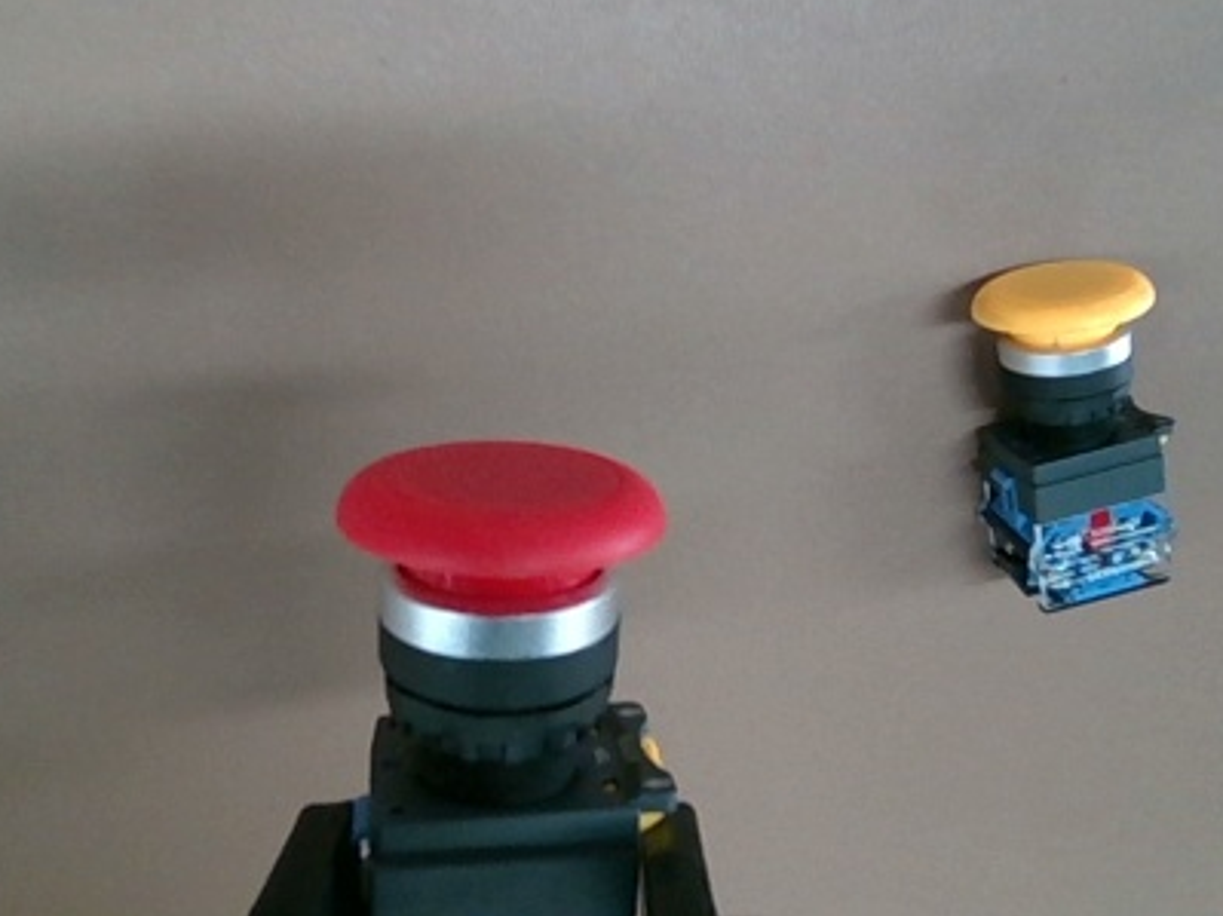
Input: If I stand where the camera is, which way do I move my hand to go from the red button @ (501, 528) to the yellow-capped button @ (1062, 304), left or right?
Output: right
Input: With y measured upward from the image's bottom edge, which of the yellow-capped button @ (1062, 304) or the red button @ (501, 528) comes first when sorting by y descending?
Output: the yellow-capped button
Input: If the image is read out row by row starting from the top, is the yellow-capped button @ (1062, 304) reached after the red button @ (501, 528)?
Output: no
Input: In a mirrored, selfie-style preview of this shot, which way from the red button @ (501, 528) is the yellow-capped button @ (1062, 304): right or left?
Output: left
